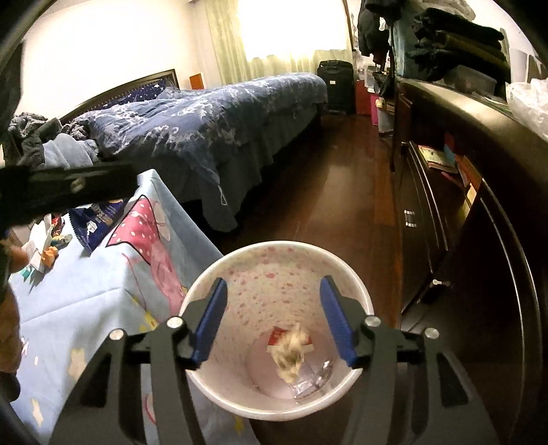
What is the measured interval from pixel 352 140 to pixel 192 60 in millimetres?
2861

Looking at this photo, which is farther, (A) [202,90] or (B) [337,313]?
(A) [202,90]

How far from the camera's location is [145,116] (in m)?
0.771

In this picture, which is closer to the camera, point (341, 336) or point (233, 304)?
point (341, 336)

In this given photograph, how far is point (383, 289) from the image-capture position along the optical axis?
0.629 meters

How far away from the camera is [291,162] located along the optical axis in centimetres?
140.8

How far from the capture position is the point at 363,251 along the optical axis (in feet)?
2.533

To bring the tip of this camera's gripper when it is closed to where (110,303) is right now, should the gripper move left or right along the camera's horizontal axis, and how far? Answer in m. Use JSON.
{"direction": "left", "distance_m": 0.153}

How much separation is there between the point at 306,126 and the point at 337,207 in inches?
34.16

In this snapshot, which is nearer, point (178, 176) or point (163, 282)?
point (163, 282)

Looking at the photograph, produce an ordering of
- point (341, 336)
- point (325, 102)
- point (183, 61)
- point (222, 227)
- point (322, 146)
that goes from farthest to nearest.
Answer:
point (183, 61)
point (325, 102)
point (322, 146)
point (222, 227)
point (341, 336)

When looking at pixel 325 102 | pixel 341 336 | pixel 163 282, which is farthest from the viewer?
pixel 325 102

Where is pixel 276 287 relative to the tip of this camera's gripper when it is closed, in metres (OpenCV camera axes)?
(0.002, 0.062, 0.210)

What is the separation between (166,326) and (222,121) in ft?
2.179

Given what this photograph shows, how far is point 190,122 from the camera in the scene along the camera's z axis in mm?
521

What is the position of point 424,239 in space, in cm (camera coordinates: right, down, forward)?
(37.5, 3.0, 43.3)

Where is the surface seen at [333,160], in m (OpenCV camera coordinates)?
(0.402, -0.462, 1.369)

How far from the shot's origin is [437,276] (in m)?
0.308

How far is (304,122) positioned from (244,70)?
6.863ft

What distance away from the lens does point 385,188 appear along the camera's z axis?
1052 millimetres

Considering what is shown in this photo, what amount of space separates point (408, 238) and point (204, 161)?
69.4 cm

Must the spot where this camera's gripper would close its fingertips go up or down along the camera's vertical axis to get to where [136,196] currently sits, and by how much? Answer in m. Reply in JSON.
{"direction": "up", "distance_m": 0.087}

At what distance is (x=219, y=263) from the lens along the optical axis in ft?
0.880

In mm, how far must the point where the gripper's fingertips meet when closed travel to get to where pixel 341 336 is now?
59

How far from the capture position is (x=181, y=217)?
1.493ft

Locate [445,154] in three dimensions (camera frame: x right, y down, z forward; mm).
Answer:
(630, -272, 554)

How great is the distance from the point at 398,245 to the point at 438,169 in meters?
0.362
